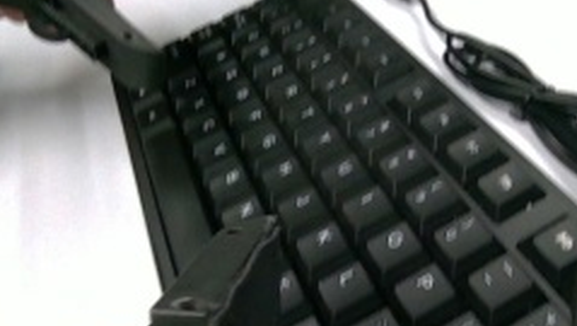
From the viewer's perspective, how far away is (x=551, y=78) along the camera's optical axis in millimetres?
216

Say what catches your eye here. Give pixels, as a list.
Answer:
- coiled cable (575, 126)

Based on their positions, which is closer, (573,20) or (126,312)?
(126,312)

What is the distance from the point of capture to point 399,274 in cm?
15.2

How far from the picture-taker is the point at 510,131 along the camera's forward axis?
0.202 metres

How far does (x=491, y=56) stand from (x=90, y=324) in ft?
0.644

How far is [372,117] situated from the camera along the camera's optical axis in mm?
203

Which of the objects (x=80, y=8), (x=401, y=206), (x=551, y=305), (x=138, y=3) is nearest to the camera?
(x=551, y=305)

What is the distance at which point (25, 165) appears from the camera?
0.290m

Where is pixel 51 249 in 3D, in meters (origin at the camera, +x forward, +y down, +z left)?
(0.238, 0.038, 0.098)

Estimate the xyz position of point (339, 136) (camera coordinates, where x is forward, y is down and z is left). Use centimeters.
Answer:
(20.1, -1.0, -2.0)

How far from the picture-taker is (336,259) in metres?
0.162

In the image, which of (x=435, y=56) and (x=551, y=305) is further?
(x=435, y=56)

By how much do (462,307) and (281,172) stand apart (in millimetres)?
86

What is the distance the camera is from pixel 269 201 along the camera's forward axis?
0.196 metres

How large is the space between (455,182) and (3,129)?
0.855ft

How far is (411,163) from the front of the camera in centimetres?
17.7

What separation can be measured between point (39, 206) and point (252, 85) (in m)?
0.113
